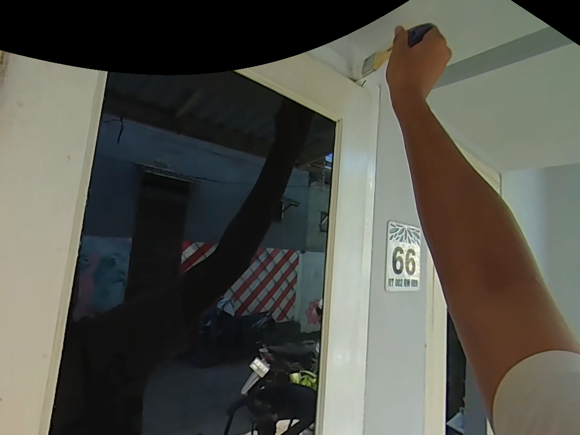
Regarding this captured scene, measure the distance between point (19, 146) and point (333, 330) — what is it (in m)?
0.477

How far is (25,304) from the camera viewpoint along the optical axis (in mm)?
277

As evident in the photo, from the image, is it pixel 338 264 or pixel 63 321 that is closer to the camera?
pixel 63 321

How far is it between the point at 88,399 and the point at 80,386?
3.0 cm

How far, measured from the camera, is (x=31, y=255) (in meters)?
0.282

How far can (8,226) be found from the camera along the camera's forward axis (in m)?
0.273

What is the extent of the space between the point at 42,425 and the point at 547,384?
1.321ft

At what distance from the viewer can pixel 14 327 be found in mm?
272

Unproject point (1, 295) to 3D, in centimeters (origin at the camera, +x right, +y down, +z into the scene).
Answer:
(-24.8, 6.7, 26.8)

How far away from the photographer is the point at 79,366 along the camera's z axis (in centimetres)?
60.1

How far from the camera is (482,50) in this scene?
0.600m

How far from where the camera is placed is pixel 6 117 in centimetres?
27.4

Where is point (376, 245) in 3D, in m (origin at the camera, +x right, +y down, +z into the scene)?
(0.178, 0.058, 0.643)

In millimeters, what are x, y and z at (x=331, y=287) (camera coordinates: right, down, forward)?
(71, 119, 533)

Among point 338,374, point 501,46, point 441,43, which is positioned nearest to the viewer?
point 441,43

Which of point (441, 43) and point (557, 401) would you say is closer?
point (557, 401)

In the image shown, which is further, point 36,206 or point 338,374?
point 338,374

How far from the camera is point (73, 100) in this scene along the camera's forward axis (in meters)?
0.307

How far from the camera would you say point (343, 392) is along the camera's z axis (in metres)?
0.535

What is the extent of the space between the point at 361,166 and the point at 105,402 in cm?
68.4

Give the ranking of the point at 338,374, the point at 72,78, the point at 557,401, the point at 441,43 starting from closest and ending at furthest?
the point at 557,401 → the point at 72,78 → the point at 441,43 → the point at 338,374

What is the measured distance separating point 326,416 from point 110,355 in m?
0.461

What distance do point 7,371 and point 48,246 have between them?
0.109m
